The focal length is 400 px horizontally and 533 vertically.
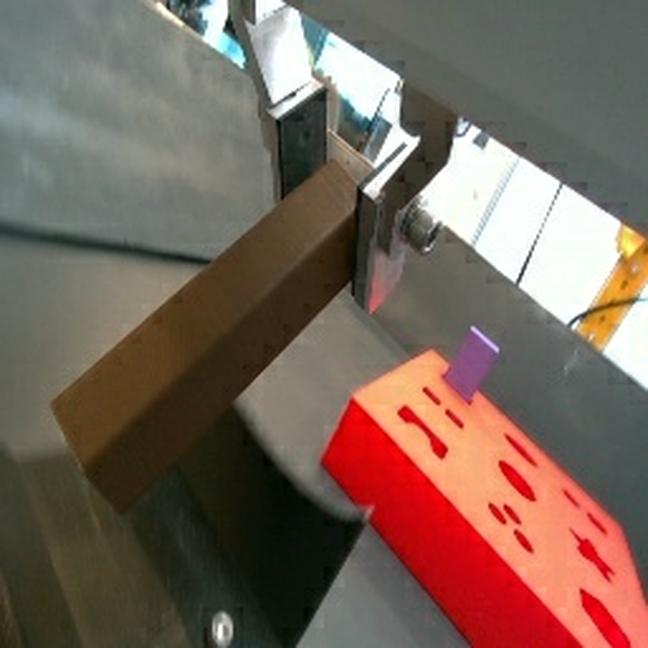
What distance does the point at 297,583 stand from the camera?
0.563ft

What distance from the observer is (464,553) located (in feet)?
0.816

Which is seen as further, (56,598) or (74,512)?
(74,512)

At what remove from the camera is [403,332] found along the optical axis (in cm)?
59.0

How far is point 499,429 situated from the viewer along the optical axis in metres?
0.403

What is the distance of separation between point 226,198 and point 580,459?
19.00 inches

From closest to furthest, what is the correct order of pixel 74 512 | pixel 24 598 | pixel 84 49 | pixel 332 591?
pixel 24 598 < pixel 74 512 < pixel 332 591 < pixel 84 49

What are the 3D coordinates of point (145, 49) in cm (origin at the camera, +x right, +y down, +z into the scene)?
(-17.4, -20.9, 39.7)

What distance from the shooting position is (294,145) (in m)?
0.136

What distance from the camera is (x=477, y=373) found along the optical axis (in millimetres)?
399

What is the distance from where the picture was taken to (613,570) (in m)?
0.310

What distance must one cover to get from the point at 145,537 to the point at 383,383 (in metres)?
0.201

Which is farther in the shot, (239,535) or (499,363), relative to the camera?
(499,363)

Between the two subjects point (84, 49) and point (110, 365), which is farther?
point (84, 49)

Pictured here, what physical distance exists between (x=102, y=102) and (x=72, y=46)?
3.8cm

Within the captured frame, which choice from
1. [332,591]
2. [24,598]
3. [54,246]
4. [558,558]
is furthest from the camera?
[54,246]

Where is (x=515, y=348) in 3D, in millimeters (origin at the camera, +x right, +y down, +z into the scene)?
(261, 24, 516)

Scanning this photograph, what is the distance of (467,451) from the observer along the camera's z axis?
317 mm

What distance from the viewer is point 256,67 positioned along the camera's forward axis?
4.85 inches

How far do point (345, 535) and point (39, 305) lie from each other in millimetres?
226

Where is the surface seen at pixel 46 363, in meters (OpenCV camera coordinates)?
(-0.155, 0.017, 0.225)

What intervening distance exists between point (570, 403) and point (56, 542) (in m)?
0.528

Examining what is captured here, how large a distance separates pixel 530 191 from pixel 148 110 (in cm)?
123.2
